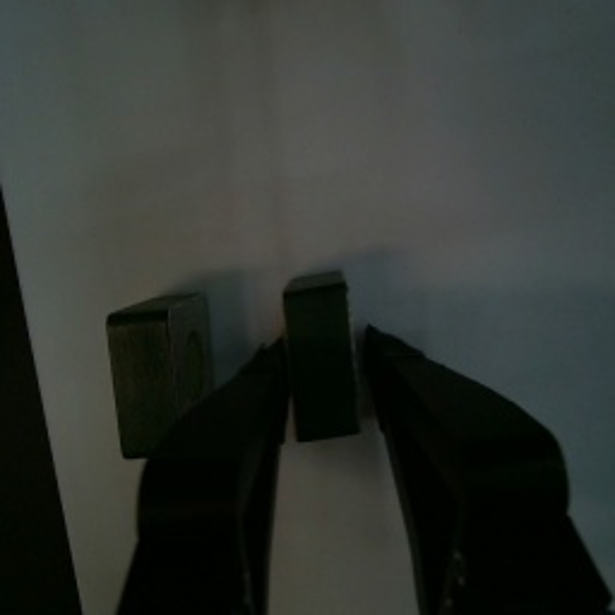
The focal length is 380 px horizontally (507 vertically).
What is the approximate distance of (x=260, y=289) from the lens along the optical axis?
0.16 m

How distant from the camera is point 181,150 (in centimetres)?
15.1

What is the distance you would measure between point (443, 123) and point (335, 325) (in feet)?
0.26

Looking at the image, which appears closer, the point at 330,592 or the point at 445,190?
the point at 445,190

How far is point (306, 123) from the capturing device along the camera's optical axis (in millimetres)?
148

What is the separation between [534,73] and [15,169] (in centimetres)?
21.1

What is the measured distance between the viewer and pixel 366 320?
0.16m

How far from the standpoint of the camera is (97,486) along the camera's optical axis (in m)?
0.17

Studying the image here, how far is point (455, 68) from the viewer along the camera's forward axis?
144 millimetres

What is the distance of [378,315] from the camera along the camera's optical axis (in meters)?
0.15

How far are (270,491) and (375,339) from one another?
5.1 centimetres

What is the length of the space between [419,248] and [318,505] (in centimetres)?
9.3

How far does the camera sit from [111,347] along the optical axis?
123 mm

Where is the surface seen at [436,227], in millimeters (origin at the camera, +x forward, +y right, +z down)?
(151, 51, -24)

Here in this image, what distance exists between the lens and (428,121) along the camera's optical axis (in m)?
0.15

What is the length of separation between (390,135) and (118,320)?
0.367 ft

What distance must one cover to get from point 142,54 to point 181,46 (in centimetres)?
1.6

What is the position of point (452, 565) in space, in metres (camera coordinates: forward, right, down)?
(0.081, 0.031, 0.042)

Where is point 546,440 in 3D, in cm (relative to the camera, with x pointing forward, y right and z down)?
(7.4, 4.7, 2.0)
